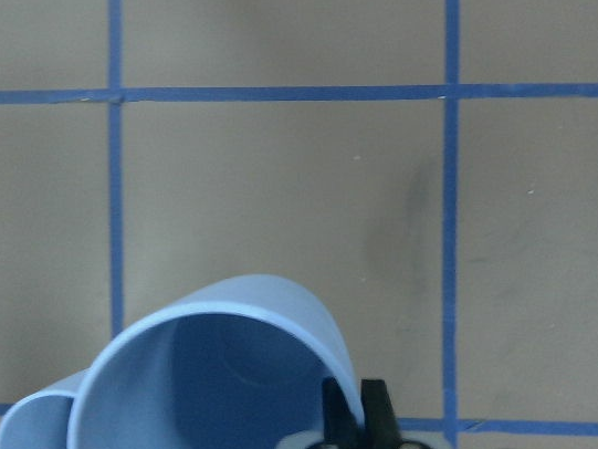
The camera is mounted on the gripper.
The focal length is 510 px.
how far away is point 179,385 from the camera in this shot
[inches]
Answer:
7.9 in
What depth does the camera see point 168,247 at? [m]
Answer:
0.382 m
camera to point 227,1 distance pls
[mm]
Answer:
369 mm
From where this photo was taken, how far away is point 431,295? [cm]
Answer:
36.3 cm
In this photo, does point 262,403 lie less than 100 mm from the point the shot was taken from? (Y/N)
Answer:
N
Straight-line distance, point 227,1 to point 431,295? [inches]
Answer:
10.1 in
